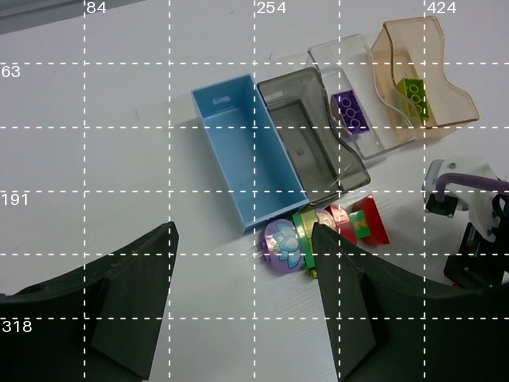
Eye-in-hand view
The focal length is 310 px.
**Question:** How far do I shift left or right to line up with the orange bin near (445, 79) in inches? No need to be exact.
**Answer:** 11 in to the right

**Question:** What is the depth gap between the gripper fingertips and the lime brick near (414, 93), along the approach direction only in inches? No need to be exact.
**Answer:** 12 in

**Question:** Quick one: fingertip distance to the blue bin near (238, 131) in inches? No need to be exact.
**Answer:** 11 in

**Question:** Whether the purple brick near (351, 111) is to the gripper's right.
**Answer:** Yes

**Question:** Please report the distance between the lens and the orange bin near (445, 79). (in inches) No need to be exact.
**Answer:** 17 in

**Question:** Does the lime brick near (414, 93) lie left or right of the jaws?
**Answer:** Right

